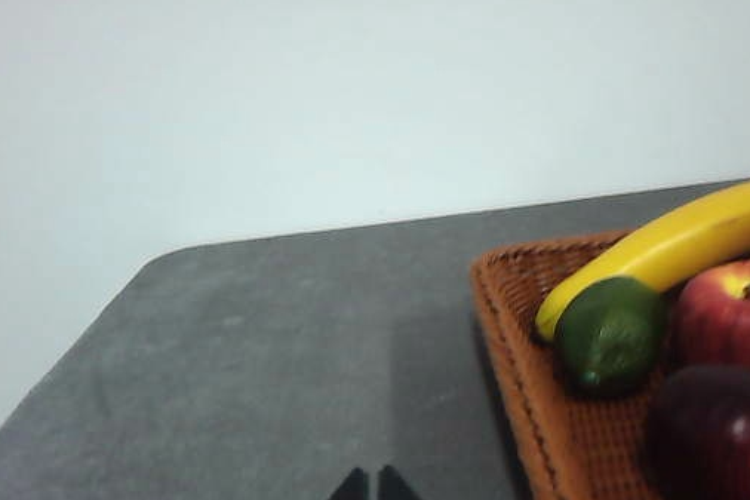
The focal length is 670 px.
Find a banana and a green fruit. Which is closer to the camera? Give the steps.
Banana: pixel (743, 217), depth ≈ 39.1 cm
Green fruit: pixel (611, 328), depth ≈ 35.3 cm
Comparison: 35.3 < 39.1
Closer: green fruit
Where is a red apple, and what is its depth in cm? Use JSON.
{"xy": [727, 447], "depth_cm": 26.2}
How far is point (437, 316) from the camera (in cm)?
52.0
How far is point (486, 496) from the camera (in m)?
0.33
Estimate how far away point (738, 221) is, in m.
0.39
